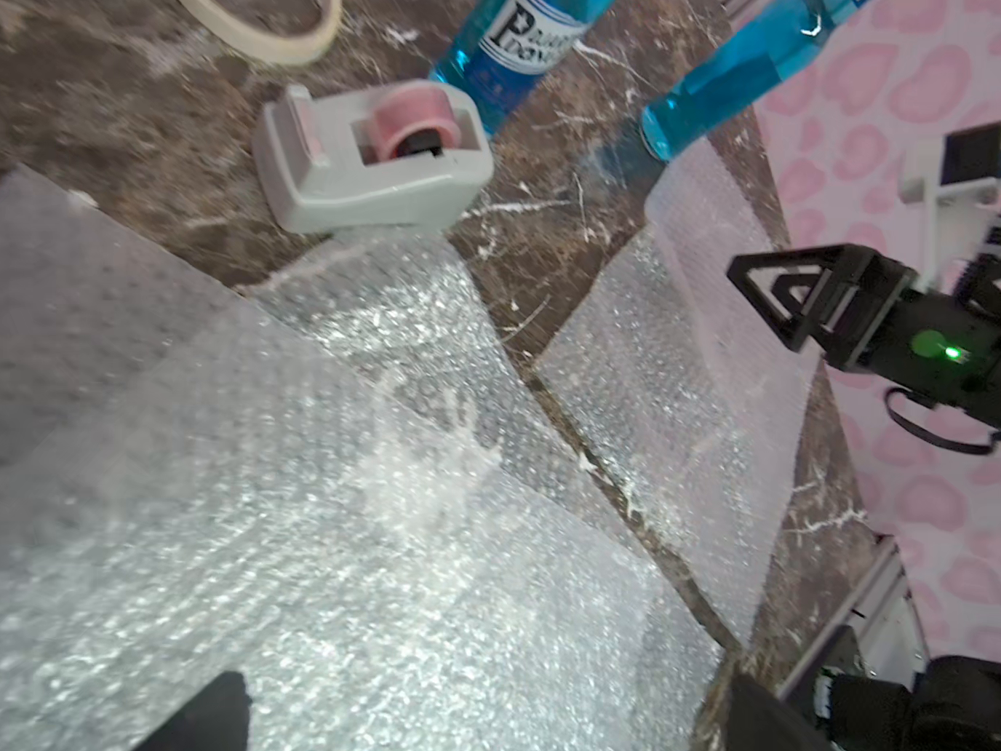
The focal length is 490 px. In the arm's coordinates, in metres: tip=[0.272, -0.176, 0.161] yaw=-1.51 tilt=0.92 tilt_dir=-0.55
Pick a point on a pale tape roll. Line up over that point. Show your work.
Pale tape roll: pixel (285, 52)
Spot straight below the gripper: (275, 617)
Offset right in the picture ≈ -0.023 m (as if seen from straight overhead; perspective puts the point's pixel right of the landing spot)
Offset up in the picture ≈ 0.263 m
Picture right, in the arm's axes = (cos(yaw), sin(yaw)) = (cos(-1.51), sin(-1.51)) = (0.061, -0.998)
Picture up, in the arm's axes = (-sin(yaw), cos(yaw)) = (0.998, 0.061)
Move = offset right × picture right + offset up × picture up = -0.023 × (0.061, -0.998) + 0.263 × (0.998, 0.061) = (0.261, 0.039) m
New position = tip + move = (0.272, -0.176) + (0.261, 0.039) = (0.533, -0.137) m
Length of the move = √(0.261² + 0.039²) = 0.264 m
Lined up to begin with (within 0.02 m)? 0.264 ≥ 0.02, so no
